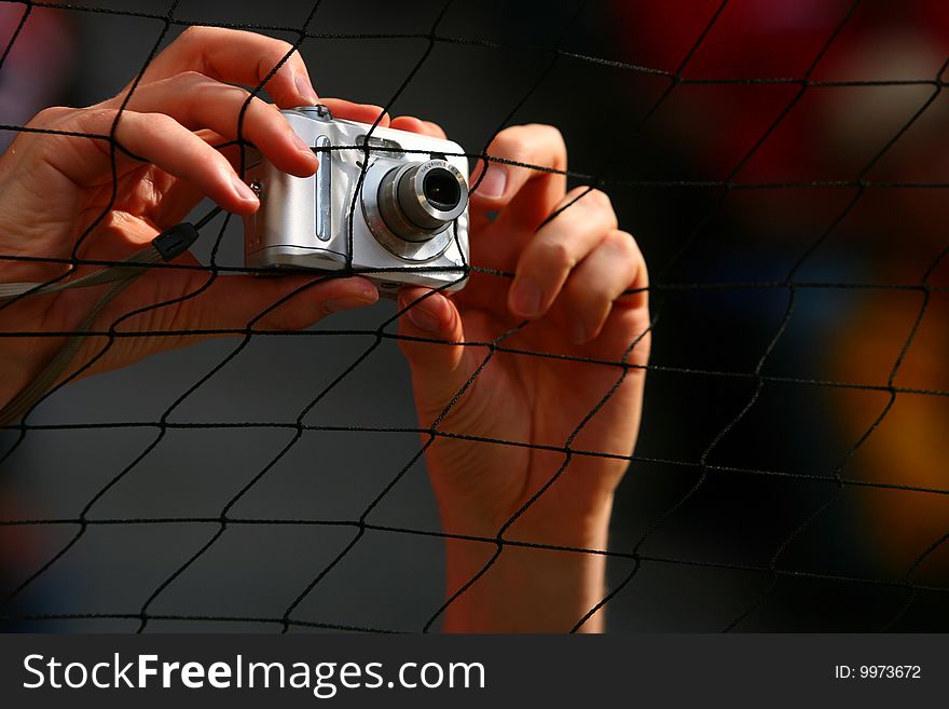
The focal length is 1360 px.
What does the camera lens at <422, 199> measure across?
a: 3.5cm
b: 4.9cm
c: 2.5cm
a
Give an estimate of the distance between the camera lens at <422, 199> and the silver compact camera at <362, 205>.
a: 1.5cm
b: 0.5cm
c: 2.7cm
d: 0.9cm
c
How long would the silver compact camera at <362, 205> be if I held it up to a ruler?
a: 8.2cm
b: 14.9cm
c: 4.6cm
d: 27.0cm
a
